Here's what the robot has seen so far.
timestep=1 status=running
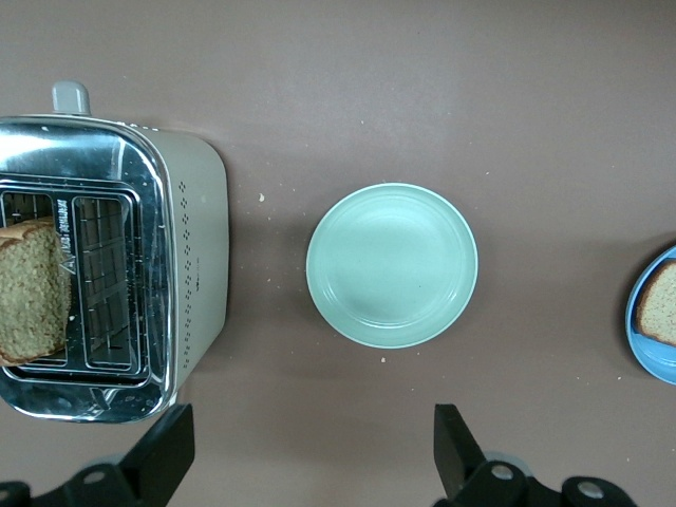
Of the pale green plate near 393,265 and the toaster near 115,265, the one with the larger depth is the pale green plate.
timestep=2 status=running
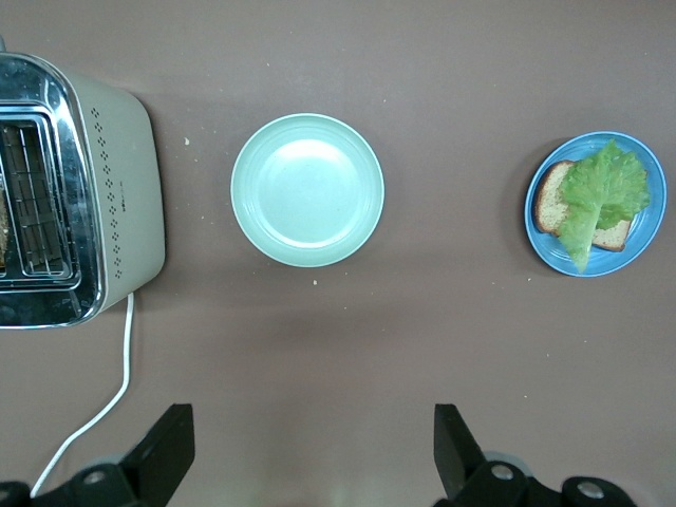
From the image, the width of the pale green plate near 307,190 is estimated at twenty centimetres.
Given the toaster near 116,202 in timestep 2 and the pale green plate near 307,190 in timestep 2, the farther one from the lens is the pale green plate.
